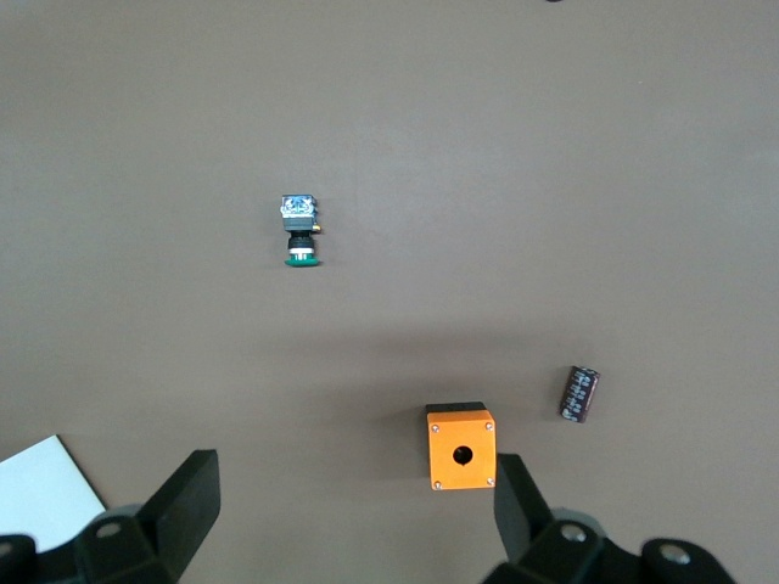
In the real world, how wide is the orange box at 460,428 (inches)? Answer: Something like 2.8 inches.
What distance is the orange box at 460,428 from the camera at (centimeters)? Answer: Its depth is about 51.4 centimeters.
